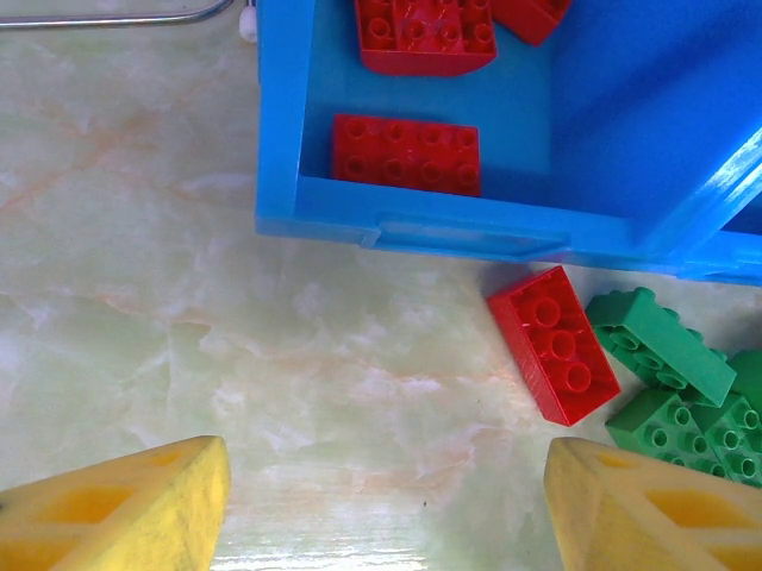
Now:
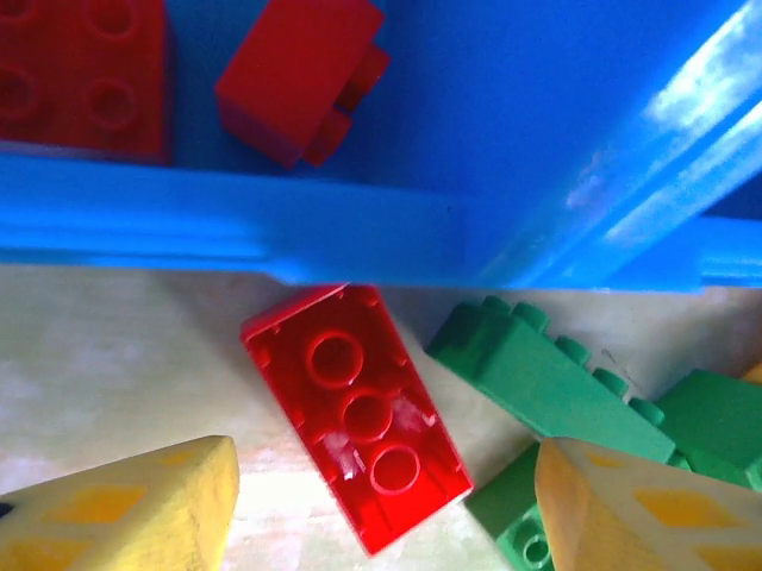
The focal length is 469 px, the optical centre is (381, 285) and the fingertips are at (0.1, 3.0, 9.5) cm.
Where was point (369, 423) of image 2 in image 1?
[564, 349]
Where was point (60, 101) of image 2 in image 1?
[448, 175]
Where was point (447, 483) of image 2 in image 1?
[606, 389]
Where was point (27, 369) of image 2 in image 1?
[380, 320]
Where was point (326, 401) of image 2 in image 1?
[543, 335]
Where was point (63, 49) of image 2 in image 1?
[451, 153]
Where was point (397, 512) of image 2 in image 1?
[580, 402]
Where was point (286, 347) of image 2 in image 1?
[523, 304]
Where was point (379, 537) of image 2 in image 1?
[572, 415]
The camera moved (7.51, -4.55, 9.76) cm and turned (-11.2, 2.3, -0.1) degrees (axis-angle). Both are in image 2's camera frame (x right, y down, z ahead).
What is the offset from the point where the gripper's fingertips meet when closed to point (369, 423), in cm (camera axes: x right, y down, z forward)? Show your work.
In image 1: (564, 349)
Lens distortion: small
With the camera's turn undone = (564, 349) rotated by (11.2, -2.3, 0.1) degrees = (541, 257)
Parallax in x = 541 - 369 = 172 px
Pixels from centre = 541 - 381 = 160 px
Depth = (focal length · move right - pixels from centre · move ahead) / parallax = (469 · 7.51 - 160 · 9.76) / 172 = (3522.19 - 1561.6) / 172 = 1960.59 / 172 = 11.4 cm
Right of the camera = (x - centre x) · depth / focal length = (369 - 381) · 11.4 / 469 = -0.3 cm
Down from the camera = (y - centre y) · depth / focal length = (423 - 285) · 11.4 / 469 = 3.4 cm
From the fingertips = (right, down, depth) - fingertips = (-0.3, 3.4, 11.4) - (0.1, 3.0, 9.5) = (-0.4, 0.4, 1.9) cm
Is that point where the fingertips would close? maybe
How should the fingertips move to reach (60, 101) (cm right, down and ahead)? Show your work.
In image 1: (448, 175)
Lens distortion: small
With the camera's turn undone = (448, 175) rotated by (11.2, -2.3, 0.1) degrees = (433, 73)
Parallax in x = 433 - 60 = 373 px
Pixels from centre = 433 - 381 = 52 px
Depth = (focal length · move right - pixels from centre · move ahead) / parallax = (469 · 7.51 - 52 · 9.76) / 373 = (3522.19 - 507.52) / 373 = 3014.67 / 373 = 8.1 cm
Right of the camera = (x - centre x) · depth / focal length = (60 - 381) · 8.1 / 469 = -5.5 cm
Down from the camera = (y - centre y) · depth / focal length = (101 - 285) · 8.1 / 469 = -3.2 cm
From the fingertips = (right, down, depth) - fingertips = (-5.5, -3.2, 8.1) - (0.1, 3.0, 9.5) = (-5.6, -6.2, -1.4) cm
Is that point where the fingertips would close? no
